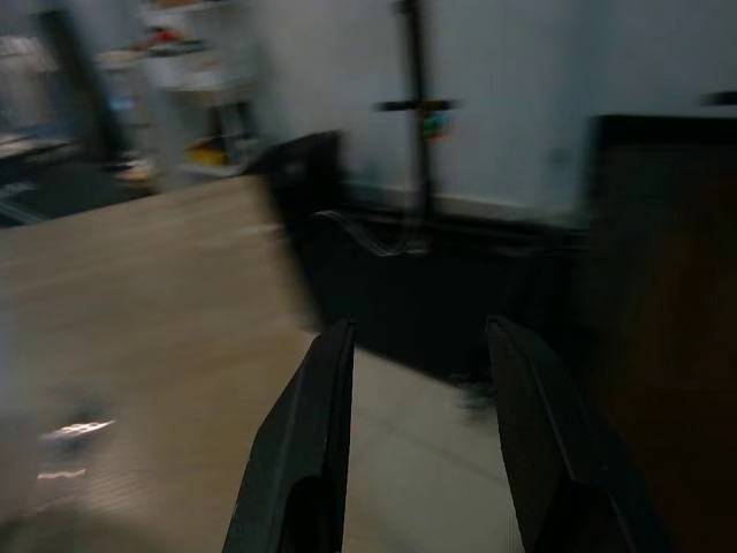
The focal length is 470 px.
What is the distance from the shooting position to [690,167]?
107.2cm

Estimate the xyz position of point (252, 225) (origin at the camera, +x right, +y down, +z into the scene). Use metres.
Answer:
(-0.126, -0.047, 0.493)

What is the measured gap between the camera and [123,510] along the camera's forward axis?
0.223 meters

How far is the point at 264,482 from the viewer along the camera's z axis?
6.6 cm

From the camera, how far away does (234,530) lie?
0.064m

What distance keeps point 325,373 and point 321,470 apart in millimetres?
20

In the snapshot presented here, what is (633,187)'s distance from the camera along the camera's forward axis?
1158 mm

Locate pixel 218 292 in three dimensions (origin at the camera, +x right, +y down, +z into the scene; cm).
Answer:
(-12.7, 1.8, 38.7)

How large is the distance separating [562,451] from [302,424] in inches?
1.51

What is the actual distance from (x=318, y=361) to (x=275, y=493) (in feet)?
0.087

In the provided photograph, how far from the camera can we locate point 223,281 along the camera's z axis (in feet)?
1.313

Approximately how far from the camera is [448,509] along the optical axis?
85.6 cm

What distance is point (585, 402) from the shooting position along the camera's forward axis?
75 mm

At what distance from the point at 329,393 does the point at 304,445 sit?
0.011m

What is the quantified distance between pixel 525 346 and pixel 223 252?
39.7 cm

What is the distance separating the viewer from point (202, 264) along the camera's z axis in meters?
0.440

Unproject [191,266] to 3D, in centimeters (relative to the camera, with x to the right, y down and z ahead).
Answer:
(-17.0, -0.3, 44.1)
